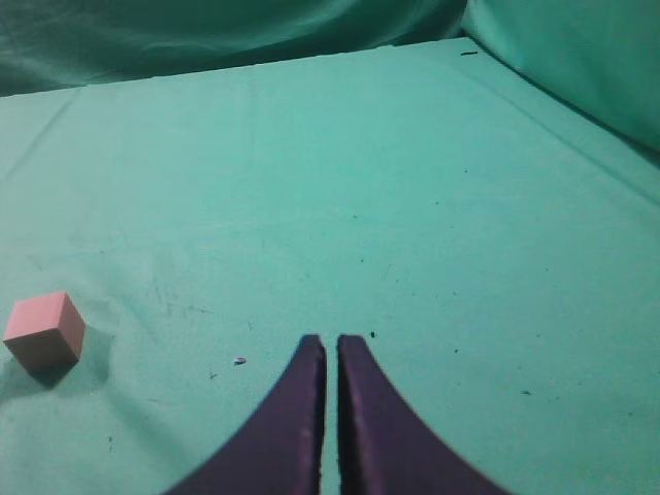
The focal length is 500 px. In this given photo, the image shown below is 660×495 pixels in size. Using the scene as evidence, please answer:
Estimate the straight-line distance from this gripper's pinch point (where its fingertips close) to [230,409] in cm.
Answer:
17.4

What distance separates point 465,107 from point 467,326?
28.1cm

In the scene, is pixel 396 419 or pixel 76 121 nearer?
pixel 396 419

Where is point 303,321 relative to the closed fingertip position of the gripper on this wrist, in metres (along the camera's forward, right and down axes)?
(0.193, -0.017, 0.032)

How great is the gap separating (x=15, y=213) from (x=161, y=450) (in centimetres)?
29.4

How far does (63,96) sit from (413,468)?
70.1 cm

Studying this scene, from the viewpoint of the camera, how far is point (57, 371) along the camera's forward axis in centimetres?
30.3

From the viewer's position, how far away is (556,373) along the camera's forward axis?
0.878 feet

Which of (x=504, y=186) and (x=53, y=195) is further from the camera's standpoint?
(x=53, y=195)

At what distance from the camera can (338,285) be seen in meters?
0.34

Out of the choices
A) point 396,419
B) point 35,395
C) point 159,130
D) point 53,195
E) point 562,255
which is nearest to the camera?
point 396,419

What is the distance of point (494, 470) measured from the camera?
23.2 cm

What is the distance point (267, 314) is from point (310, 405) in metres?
0.24

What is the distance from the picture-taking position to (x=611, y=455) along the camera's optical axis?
23.2 centimetres

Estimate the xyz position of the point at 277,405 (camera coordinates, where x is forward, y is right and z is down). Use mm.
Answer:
(84, -9, 29)

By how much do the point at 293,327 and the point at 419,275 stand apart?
0.293 feet

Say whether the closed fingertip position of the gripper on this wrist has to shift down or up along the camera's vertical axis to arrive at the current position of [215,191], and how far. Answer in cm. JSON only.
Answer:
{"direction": "up", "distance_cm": 5.8}

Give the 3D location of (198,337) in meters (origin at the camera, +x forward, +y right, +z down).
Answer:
(0.312, -0.082, 0.067)

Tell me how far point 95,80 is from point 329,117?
33.8 centimetres

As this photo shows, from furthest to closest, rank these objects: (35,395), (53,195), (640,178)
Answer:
(53,195) > (640,178) > (35,395)

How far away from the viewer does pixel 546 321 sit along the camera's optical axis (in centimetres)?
29.5

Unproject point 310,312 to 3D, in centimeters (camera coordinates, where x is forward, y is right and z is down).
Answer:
(31.9, -1.3, 5.3)

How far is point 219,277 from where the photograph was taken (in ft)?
1.16

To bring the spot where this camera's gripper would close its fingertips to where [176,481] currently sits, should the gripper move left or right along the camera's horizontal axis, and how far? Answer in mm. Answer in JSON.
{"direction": "left", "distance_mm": 73}

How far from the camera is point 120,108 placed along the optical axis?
1.956 feet

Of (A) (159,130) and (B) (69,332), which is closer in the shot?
(B) (69,332)

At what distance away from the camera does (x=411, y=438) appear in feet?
0.25
